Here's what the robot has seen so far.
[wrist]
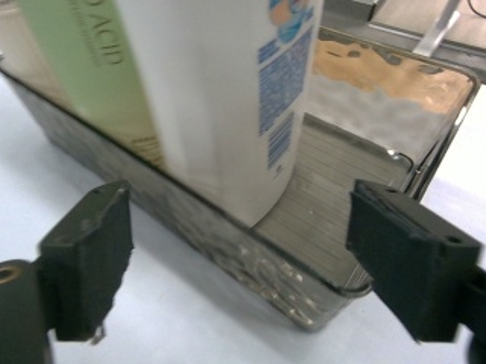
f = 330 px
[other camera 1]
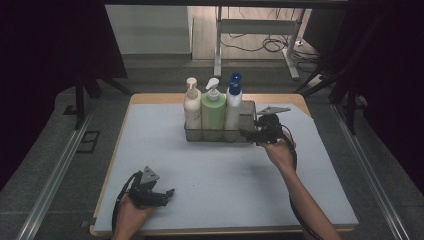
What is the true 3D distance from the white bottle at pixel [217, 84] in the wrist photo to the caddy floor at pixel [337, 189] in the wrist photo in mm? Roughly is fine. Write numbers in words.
One hundred forty-nine millimetres

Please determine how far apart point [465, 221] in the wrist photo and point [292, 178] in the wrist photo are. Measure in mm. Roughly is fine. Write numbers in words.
One hundred twelve millimetres

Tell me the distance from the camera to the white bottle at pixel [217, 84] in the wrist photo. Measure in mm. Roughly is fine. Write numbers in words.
One hundred fifteen millimetres

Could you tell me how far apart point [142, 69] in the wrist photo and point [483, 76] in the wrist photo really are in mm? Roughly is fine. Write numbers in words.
One thousand five hundred seventeen millimetres

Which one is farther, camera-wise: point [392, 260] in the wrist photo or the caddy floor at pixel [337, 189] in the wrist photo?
The caddy floor at pixel [337, 189] in the wrist photo

